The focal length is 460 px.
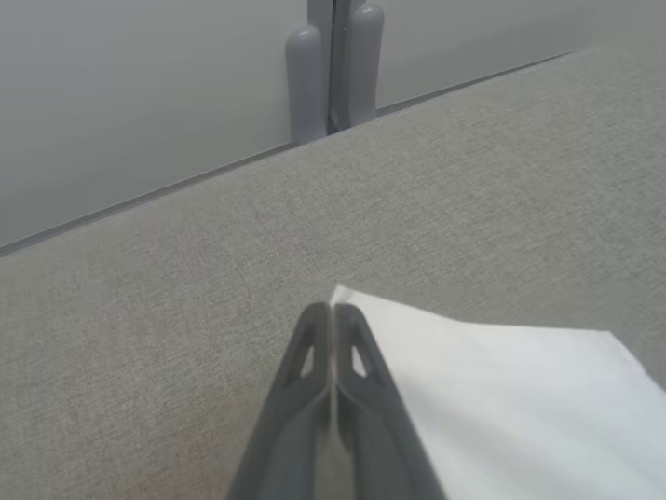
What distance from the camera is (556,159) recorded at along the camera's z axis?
0.246 m

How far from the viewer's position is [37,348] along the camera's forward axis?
0.574ft

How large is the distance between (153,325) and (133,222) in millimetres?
56

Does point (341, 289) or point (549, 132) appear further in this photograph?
point (549, 132)

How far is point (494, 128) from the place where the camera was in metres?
0.257

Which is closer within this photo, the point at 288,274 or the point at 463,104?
the point at 288,274

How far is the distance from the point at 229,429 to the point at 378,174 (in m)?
0.139

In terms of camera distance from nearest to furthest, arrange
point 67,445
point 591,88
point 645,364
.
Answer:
point 67,445
point 645,364
point 591,88

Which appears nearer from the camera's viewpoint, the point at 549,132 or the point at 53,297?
the point at 53,297

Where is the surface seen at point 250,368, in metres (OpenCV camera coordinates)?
(-0.032, 0.046, 0.173)

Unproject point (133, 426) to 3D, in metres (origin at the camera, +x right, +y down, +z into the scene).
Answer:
(-0.072, 0.064, 0.160)

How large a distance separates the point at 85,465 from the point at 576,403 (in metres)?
0.181

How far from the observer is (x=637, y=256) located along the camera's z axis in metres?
0.214

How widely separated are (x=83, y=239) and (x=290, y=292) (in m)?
0.098

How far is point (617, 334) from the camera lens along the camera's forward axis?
190mm

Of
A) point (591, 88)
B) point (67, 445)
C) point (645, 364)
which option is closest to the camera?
point (67, 445)

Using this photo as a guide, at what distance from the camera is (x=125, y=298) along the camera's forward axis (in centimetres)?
18.8

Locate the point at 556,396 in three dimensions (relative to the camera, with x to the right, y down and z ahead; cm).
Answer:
(8.6, 5.6, 16.8)

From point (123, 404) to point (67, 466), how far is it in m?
0.027

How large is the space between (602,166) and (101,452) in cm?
27.2

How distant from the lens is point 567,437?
0.521 ft

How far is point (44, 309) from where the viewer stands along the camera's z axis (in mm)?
184

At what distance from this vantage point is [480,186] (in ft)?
0.758
